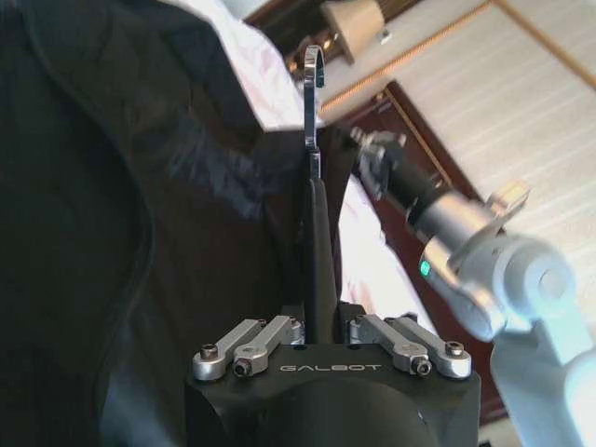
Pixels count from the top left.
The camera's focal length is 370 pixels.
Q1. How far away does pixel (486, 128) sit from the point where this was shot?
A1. That's 2.08 m.

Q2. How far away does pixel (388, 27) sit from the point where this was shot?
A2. That's 2.67 m.

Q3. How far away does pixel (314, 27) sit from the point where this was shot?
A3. That's 3.55 m.

